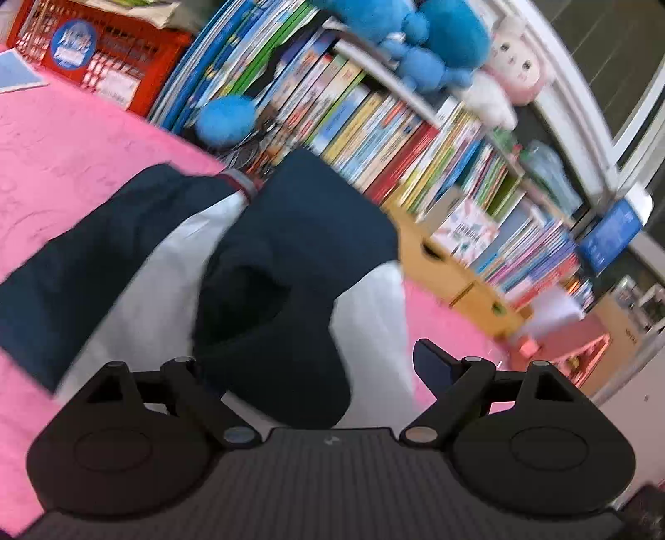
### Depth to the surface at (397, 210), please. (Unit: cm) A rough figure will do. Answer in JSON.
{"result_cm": 48}

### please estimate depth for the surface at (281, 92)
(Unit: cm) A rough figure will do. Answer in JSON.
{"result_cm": 37}

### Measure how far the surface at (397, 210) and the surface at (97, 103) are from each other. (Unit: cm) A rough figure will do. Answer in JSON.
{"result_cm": 47}

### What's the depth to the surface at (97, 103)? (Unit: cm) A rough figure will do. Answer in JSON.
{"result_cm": 27}

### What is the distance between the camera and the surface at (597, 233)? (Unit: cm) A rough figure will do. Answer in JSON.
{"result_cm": 55}

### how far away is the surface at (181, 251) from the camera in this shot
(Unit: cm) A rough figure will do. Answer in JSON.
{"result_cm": 18}

